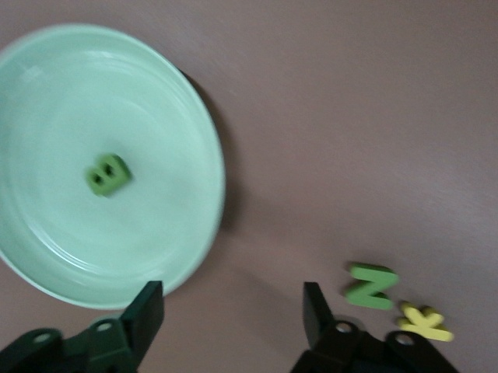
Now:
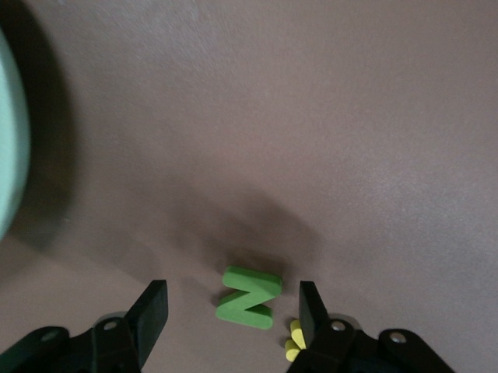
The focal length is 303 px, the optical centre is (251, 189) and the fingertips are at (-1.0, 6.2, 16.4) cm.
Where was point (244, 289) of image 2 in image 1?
[369, 279]
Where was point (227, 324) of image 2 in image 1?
[356, 307]
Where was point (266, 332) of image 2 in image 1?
[385, 313]
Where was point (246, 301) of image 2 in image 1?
[370, 289]
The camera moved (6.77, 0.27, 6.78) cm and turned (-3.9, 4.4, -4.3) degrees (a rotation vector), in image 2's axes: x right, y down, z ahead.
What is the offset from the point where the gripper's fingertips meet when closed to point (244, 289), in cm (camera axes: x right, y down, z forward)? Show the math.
Match in image 1: (369, 279)
Lens distortion: small
Corrected for the turn = (369, 279) rotated by (3.9, -4.4, 4.3) degrees = (335, 262)
Parallax in x = 335 - 244 = 91 px
Pixels from centre = 335 - 251 = 84 px
Depth = (focal length × move right - pixels from centre × move ahead) / parallax = (303 × 6.77 - 84 × 6.78) / 91 = (2051.31 - 569.52) / 91 = 1481.79 / 91 = 16.3 cm
Right of the camera = (x - centre x) × depth / focal length = (244 - 251) × 16.3 / 303 = -0.4 cm
Down from the camera = (y - centre y) × depth / focal length = (289 - 189) × 16.3 / 303 = 5.4 cm
Offset = (right, down, depth) - fingertips = (-0.4, 5.4, 16.3) - (-1.0, 6.2, 16.4) = (0.6, -0.8, -0.1) cm
Between the fingers? yes
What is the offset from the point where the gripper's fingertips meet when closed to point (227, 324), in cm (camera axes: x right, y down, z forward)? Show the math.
Match in image 1: (356, 307)
Lens distortion: small
Corrected for the turn = (356, 307) rotated by (3.9, -4.4, 4.3) degrees = (321, 288)
Parallax in x = 321 - 227 = 94 px
Pixels from centre = 321 - 251 = 70 px
Depth = (focal length × move right - pixels from centre × move ahead) / parallax = (303 × 6.77 - 70 × 6.78) / 94 = (2051.31 - 474.6) / 94 = 1576.71 / 94 = 16.8 cm
Right of the camera = (x - centre x) × depth / focal length = (227 - 251) × 16.8 / 303 = -1.3 cm
Down from the camera = (y - centre y) × depth / focal length = (324 - 189) × 16.8 / 303 = 7.5 cm
Offset = (right, down, depth) - fingertips = (-1.3, 7.5, 16.8) - (-1.0, 6.2, 16.4) = (-0.3, 1.3, 0.4) cm
Between the fingers? maybe
